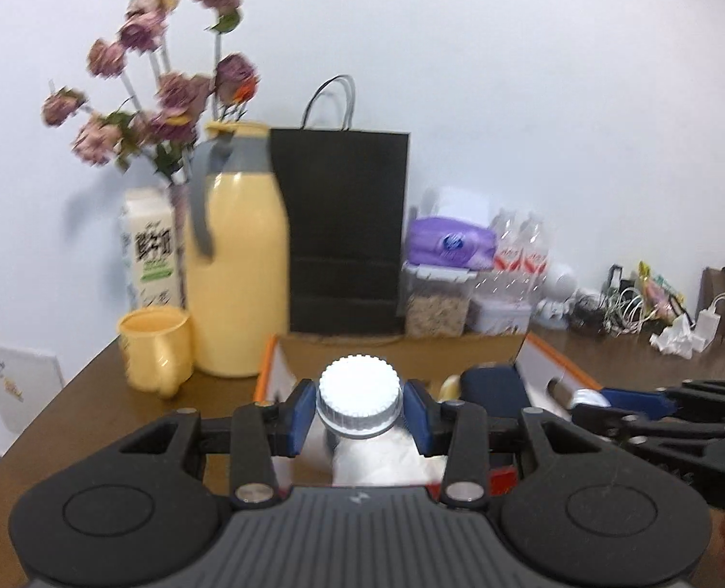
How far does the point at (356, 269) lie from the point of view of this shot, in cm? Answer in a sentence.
The point at (356, 269) is at a depth of 55.9 cm.
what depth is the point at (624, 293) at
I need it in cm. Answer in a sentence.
The estimated depth of the point at (624, 293) from the camera is 67.9 cm.
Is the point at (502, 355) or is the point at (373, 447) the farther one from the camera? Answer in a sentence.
When the point at (502, 355) and the point at (373, 447) are compared by camera distance, the farther is the point at (502, 355).
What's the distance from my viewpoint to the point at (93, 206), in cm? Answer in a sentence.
The camera is separated from the point at (93, 206) by 58.0 cm.
